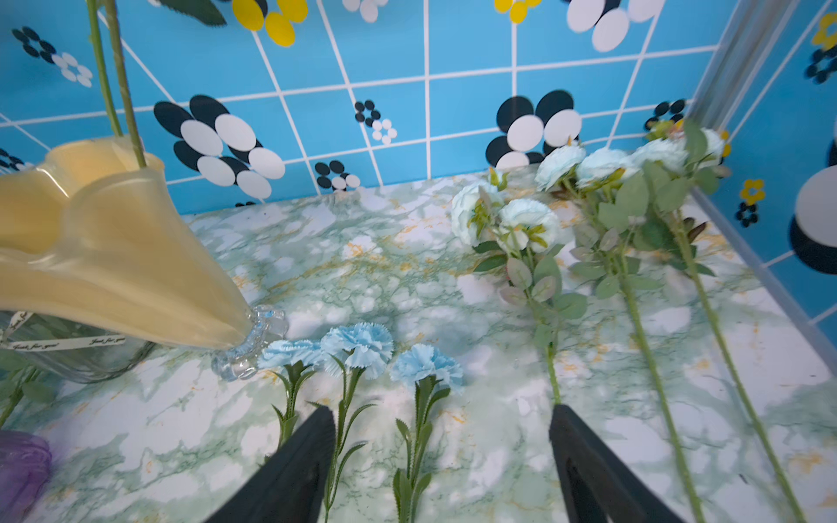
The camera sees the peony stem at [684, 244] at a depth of 34.2 centimeters.
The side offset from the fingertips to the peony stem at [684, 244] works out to 28.9 centimeters to the right.
